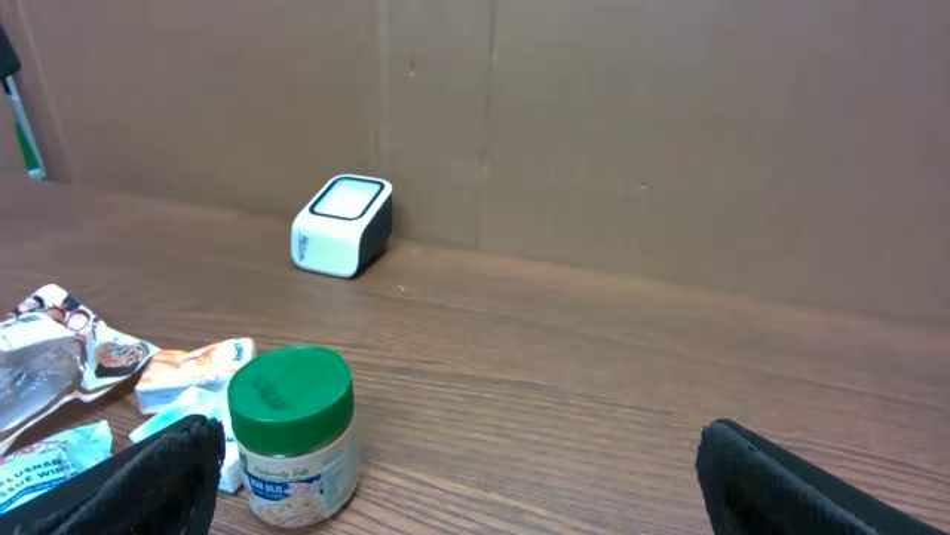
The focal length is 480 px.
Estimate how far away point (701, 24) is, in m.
0.486
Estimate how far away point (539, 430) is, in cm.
35.5
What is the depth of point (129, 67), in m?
0.733
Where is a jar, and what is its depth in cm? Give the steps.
Pixel: (291, 387)
Edge pixels: (236, 442), (353, 431)
Size in the image = √((353 − 236)² + (442 − 431)²) = 118 px
True size ≈ 5.9 cm
Depth = focal length × true size ÷ size in the image = 480 × 5.9 ÷ 118 = 24.0 cm
